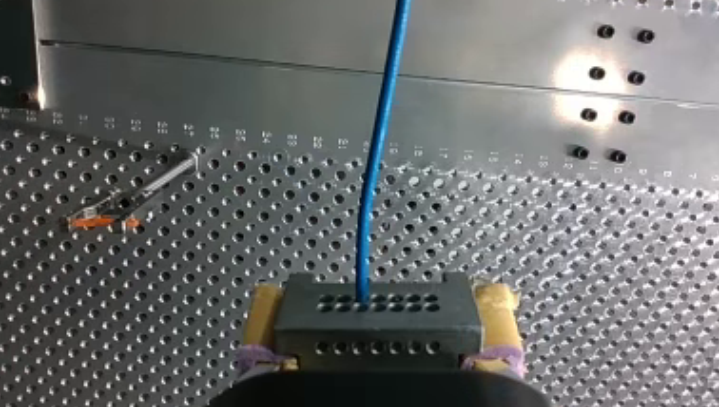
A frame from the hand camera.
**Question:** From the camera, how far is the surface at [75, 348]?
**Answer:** About 50.5 cm.

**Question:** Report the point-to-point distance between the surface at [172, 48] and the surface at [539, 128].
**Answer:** approx 28.5 cm

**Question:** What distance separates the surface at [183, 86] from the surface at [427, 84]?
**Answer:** That's roughly 18.5 cm.

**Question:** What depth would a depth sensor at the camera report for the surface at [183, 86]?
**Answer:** It's roughly 44.2 cm from the lens.

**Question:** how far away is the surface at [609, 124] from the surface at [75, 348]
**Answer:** Just about 48.5 cm.

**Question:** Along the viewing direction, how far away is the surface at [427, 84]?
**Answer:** Maybe 43.8 cm.

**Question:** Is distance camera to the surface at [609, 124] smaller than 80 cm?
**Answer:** Yes.

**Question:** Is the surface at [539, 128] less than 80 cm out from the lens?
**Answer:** Yes.

